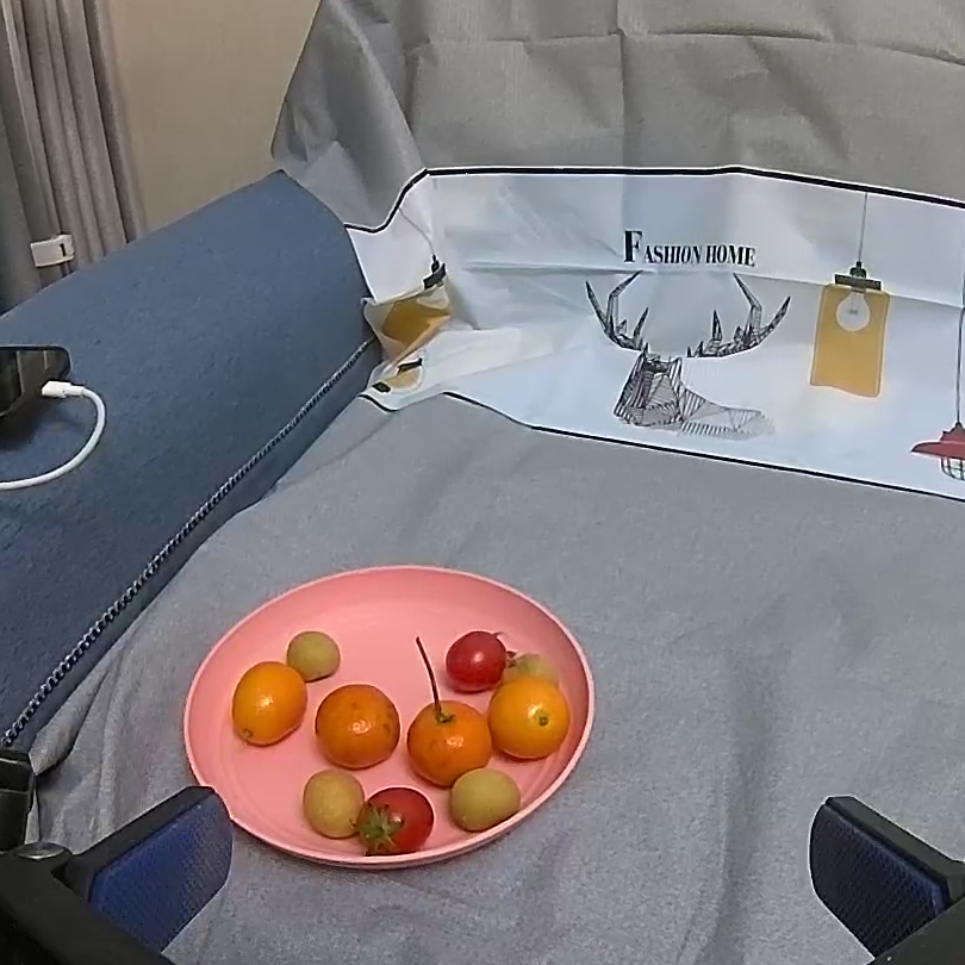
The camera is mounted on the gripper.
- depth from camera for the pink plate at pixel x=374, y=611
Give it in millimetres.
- approx. 495 millimetres
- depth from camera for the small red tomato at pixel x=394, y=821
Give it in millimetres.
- approx. 362 millimetres
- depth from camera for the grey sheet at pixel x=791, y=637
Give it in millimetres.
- approx. 488 millimetres
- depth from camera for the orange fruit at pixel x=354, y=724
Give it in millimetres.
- approx. 401 millimetres
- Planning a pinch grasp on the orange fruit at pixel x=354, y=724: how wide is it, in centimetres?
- approx. 3.9 centimetres
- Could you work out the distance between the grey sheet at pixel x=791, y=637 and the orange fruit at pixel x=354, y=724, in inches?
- approx. 9.7 inches
